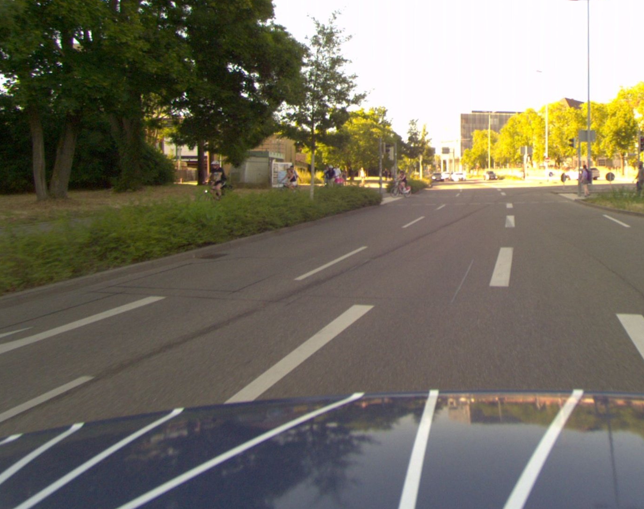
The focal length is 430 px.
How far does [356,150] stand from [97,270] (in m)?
43.3

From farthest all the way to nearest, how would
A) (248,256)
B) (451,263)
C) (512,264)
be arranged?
(248,256) > (451,263) > (512,264)

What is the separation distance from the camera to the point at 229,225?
10.9 m

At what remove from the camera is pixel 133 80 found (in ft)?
63.2

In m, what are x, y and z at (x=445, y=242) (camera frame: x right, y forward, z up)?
(2.91, 9.71, 0.23)

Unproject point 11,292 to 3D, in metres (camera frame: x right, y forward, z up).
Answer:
(-3.81, 6.92, -0.39)

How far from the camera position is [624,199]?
14.9m

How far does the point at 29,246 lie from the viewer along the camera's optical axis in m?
7.72

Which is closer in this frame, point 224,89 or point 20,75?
point 20,75

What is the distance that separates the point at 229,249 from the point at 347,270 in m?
3.48

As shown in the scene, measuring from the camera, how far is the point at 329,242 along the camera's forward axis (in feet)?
36.5

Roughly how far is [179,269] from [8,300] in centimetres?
247

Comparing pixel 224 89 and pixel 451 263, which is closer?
pixel 451 263

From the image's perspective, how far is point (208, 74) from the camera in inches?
733

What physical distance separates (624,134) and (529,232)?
6186 cm

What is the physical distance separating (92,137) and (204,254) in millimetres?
20145

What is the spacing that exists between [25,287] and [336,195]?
11.1m

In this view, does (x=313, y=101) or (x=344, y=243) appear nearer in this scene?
(x=344, y=243)

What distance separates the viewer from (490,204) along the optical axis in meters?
19.7

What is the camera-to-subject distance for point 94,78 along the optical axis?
45.0ft

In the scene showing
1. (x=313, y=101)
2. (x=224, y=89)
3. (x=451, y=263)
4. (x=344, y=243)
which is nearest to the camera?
(x=451, y=263)

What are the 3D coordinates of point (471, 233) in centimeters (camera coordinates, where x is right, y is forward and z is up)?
(406, 1110, 48)

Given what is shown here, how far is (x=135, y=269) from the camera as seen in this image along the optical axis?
8.73 metres
